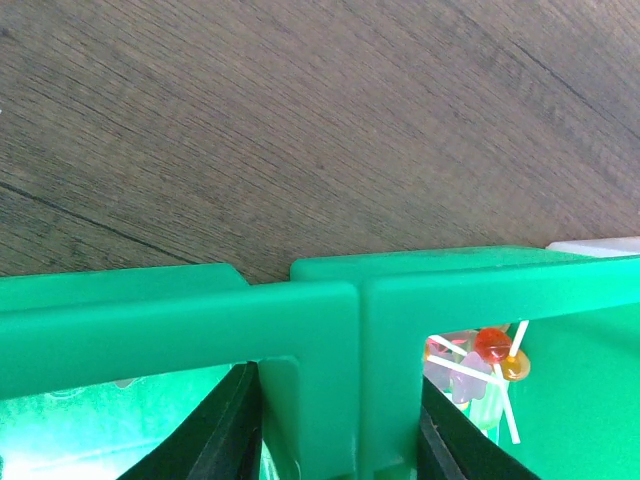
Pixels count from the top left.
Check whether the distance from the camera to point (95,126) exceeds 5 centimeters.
yes
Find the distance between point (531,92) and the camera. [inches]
7 inches.
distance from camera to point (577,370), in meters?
Its depth is about 0.14 meters.
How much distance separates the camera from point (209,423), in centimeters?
The depth is 6 centimeters.
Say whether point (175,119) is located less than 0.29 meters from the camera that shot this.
yes
